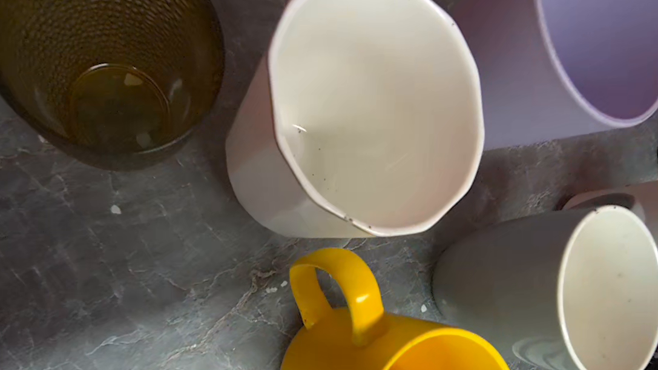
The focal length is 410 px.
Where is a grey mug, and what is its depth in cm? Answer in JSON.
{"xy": [604, 291], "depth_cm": 22.4}
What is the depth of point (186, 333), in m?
0.215
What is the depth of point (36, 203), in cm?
19.0
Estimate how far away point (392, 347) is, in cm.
15.5
